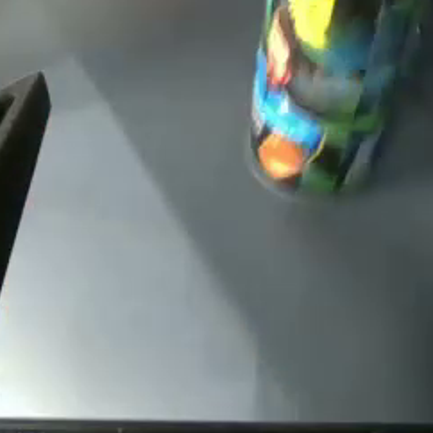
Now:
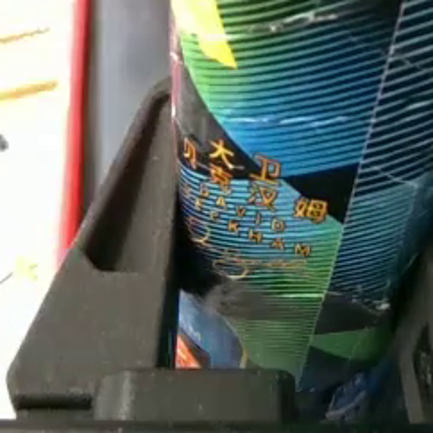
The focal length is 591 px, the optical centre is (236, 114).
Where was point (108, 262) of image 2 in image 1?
on the gripper
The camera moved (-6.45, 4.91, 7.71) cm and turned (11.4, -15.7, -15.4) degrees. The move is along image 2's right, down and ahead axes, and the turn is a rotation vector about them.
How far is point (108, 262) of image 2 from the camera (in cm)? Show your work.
Same point in image 1: it moves with the camera, so can't triangulate
Estimated depth ≈ 8.2 cm
